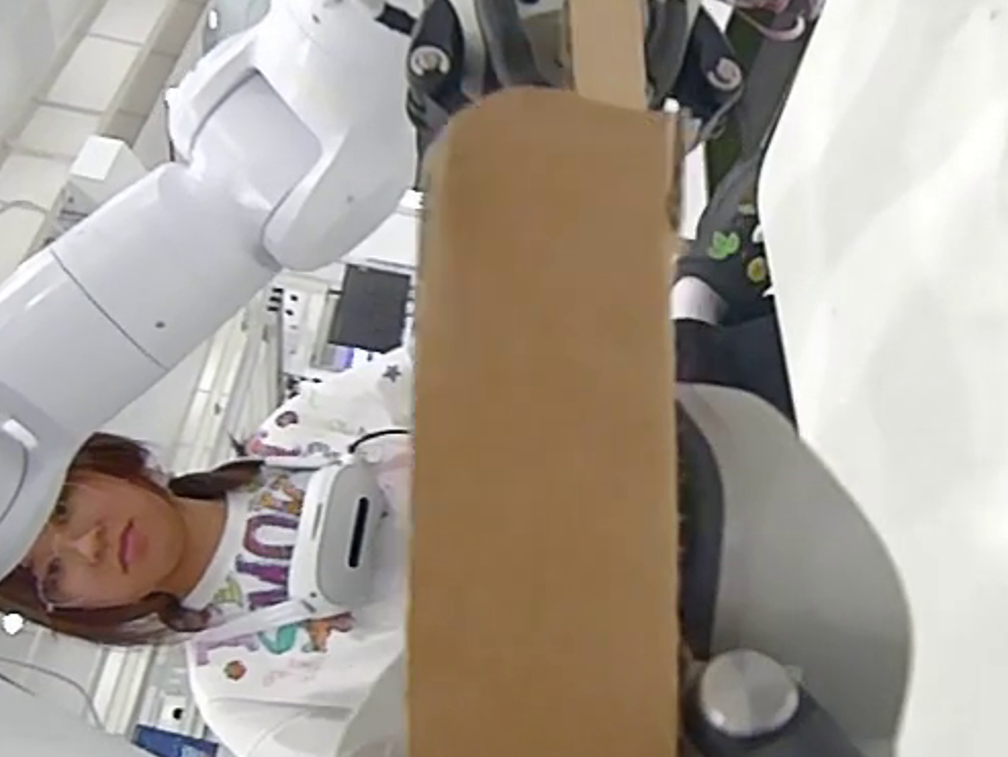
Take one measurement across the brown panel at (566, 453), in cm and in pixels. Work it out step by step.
Actual size ~ 2.1 cm
Endpoints: (416, 452), (673, 455)
Apparent size = sqrt((673 - 416)**2 + (455 - 452)**2) = 257 px
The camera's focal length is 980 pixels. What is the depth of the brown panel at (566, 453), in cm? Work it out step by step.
Depth = focal length * actual size / apparent size = 980 * 2.1 / 257 = 8.0 cm
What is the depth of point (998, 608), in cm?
36.1
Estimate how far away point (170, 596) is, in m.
0.97
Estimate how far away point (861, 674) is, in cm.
9.9
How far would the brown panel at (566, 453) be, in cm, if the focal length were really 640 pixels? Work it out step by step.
Depth = focal length * actual size / apparent size = 640 * 2.1 / 257 = 5.2 cm
